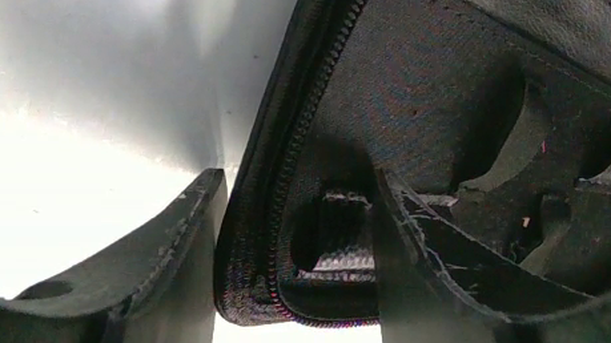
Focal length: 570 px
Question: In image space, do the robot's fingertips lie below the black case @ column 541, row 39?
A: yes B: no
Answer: A

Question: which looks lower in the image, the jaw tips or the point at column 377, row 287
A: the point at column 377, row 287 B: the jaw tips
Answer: A

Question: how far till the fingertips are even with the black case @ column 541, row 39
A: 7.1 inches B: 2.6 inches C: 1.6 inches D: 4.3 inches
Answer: C

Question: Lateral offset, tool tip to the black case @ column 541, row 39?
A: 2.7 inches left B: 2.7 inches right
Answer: B

